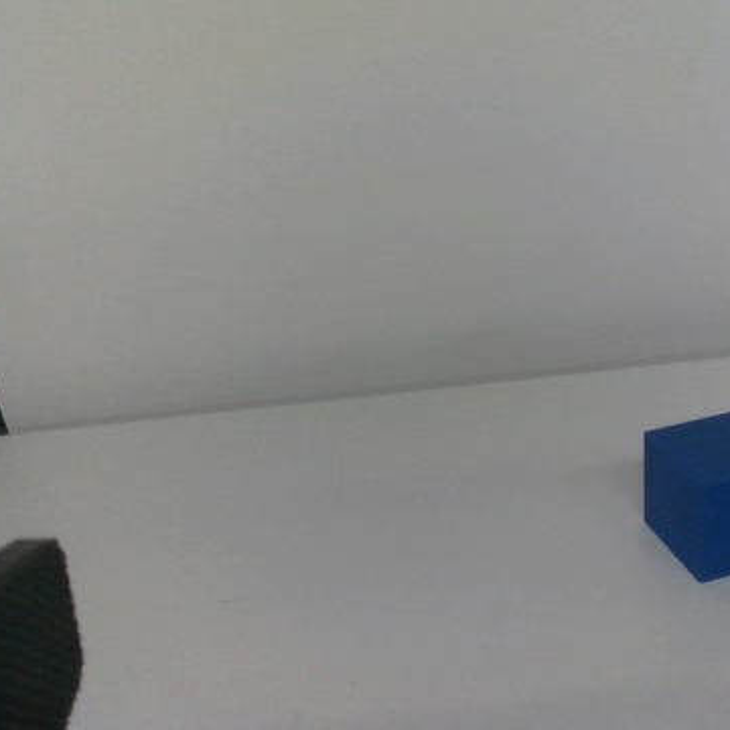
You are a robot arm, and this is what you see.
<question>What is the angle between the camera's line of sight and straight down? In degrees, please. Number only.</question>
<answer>65</answer>
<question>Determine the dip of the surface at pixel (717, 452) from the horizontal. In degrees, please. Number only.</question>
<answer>3</answer>
